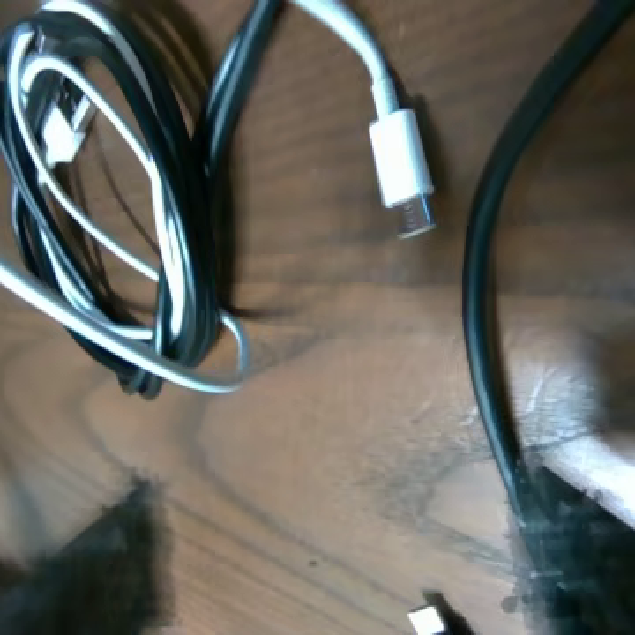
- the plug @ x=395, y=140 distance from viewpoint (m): 0.112
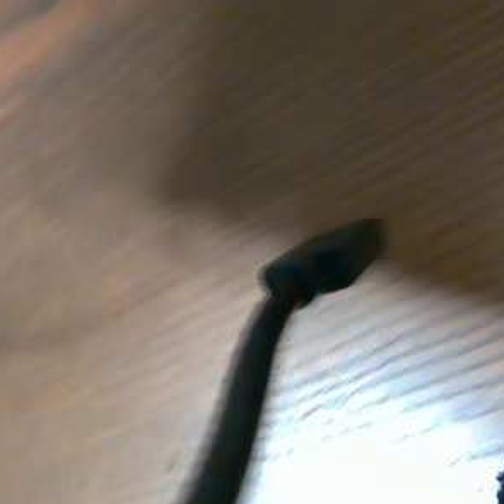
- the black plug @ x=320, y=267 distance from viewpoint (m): 0.160
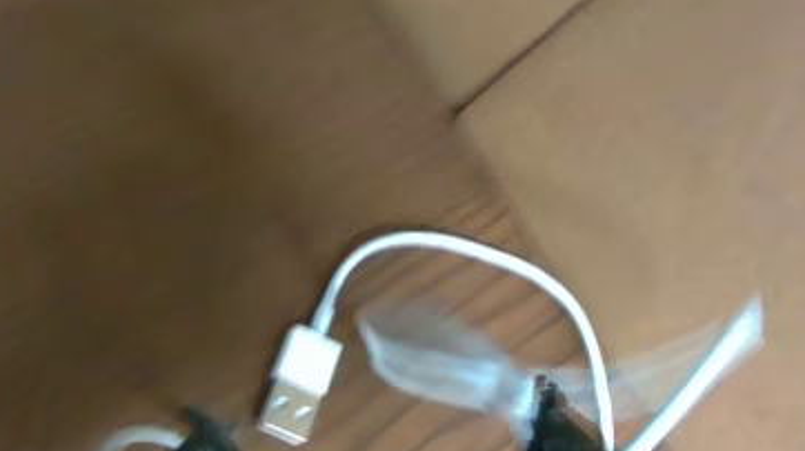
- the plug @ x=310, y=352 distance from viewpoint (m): 0.176
